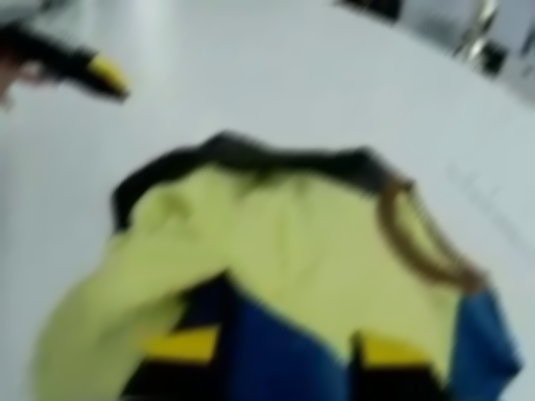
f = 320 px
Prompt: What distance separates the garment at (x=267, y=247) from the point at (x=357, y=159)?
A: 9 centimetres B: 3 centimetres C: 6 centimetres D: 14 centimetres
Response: D

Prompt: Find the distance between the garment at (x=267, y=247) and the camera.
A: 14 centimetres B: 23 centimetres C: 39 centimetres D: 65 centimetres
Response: B

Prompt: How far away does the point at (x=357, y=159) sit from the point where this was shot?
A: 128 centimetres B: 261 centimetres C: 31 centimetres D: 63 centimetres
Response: C

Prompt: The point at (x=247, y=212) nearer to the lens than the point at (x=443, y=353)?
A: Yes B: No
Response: B

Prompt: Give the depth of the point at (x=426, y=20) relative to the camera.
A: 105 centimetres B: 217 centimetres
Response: B

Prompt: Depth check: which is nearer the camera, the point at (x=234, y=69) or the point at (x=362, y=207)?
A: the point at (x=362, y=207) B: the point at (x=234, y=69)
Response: A

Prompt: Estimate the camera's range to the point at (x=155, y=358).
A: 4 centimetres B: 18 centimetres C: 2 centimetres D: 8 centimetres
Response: D

